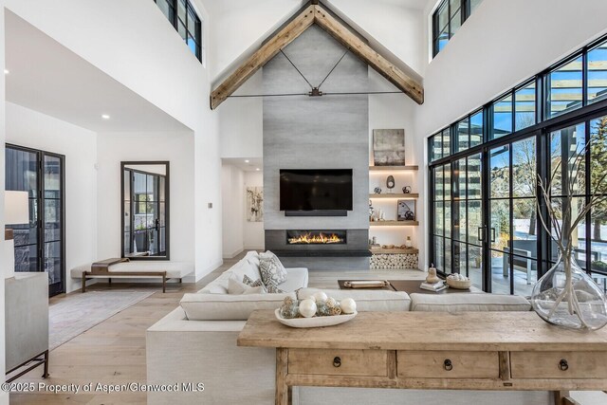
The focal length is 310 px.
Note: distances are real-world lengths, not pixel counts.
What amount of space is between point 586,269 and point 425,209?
3.65 m

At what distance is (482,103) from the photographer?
4117 mm

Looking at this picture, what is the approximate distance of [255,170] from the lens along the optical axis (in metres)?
9.06

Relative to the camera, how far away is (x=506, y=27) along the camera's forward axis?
3541 mm

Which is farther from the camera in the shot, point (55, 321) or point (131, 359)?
point (55, 321)

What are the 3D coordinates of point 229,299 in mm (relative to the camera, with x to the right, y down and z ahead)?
(-466, 614, 1946)

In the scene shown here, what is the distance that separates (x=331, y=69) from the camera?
6477 mm

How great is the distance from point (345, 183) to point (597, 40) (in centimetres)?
427

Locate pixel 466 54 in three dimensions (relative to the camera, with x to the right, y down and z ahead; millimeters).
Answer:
(2379, -2164, 4488)

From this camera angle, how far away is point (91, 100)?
12.6ft

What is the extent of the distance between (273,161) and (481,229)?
13.1 feet

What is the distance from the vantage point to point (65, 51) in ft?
8.85

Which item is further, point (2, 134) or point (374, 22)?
point (374, 22)

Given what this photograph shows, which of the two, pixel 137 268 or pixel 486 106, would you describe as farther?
pixel 137 268

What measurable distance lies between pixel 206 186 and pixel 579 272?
5.70 meters

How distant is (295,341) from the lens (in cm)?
138

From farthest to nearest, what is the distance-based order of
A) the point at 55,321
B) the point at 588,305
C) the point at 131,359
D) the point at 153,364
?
1. the point at 55,321
2. the point at 131,359
3. the point at 153,364
4. the point at 588,305

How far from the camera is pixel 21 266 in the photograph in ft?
13.4

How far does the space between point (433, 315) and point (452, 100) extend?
4.29 metres

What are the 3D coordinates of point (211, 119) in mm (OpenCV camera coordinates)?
(-1914, -1728, 6352)

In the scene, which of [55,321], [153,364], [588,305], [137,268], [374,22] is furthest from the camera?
[374,22]

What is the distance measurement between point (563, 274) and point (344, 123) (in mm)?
5303

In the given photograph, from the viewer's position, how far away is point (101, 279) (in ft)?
17.9
